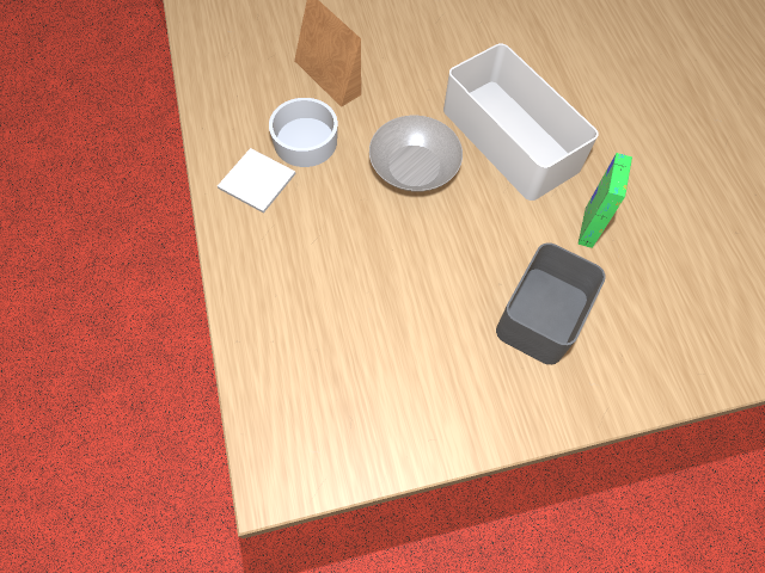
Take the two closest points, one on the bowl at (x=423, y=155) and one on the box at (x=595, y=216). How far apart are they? 15.6 cm
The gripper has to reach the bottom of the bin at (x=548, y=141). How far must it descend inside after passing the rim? 6.3 cm
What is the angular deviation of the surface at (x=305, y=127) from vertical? 90 deg
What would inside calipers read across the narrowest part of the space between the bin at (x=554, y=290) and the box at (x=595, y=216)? 5.2 cm
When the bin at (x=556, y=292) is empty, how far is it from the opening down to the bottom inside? 5.6 cm
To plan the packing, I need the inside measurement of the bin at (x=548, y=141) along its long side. 17.3 cm
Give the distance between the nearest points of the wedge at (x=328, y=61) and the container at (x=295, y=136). 3.2 cm
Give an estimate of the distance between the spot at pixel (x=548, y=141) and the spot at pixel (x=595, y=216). 16.1 cm
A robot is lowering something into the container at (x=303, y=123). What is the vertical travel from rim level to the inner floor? 3.0 cm
